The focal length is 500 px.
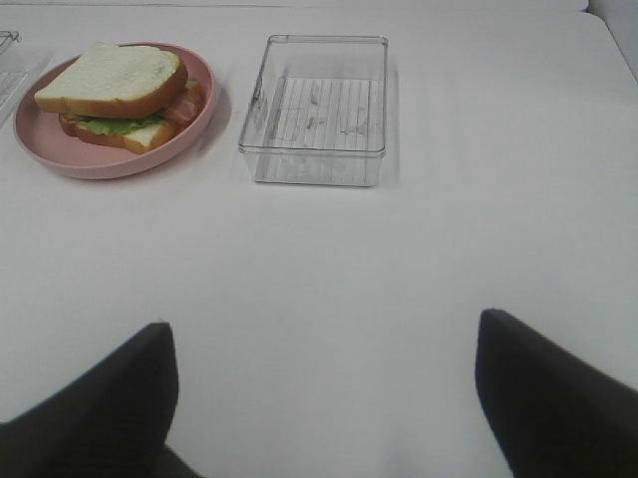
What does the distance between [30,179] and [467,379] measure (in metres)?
0.43

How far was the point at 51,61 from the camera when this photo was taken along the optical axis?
61.7 cm

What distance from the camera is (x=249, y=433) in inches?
13.08

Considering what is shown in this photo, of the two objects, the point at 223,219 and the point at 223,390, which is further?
the point at 223,219

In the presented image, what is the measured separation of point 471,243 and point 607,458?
36.2 centimetres

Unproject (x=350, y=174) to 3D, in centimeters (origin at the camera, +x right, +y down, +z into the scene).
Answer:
(2.8, -4.3, 45.9)

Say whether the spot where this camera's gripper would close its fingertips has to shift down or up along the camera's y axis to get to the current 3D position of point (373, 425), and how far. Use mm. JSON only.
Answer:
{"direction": "down", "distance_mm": 104}

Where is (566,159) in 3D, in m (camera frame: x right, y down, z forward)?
(0.236, -0.059, 0.481)

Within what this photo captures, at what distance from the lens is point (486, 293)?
392 mm

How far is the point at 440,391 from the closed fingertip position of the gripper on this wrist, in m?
0.25

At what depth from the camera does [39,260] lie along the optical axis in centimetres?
42.7

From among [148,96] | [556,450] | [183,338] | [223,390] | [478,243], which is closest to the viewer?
[556,450]

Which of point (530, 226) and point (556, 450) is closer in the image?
point (556, 450)

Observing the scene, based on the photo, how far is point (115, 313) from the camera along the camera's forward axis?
0.39 metres

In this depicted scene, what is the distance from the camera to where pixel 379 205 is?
45.3 cm

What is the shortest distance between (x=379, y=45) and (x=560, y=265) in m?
0.30

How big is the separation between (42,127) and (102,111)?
9.0 cm

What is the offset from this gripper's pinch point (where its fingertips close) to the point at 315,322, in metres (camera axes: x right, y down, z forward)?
(-0.003, 0.046, 0.261)

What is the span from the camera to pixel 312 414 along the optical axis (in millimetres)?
338

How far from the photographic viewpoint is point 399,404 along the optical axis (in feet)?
1.11

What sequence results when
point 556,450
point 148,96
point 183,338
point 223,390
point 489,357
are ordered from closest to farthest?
point 556,450
point 489,357
point 223,390
point 183,338
point 148,96

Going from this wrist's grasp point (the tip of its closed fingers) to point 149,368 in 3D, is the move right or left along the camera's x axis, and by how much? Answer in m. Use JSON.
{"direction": "left", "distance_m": 0.035}

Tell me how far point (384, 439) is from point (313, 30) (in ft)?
1.65

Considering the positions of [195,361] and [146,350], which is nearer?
[146,350]

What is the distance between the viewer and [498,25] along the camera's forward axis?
0.63 m

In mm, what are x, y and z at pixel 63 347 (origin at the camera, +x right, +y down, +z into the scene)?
(-191, 94, 376)

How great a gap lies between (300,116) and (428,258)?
0.718 feet
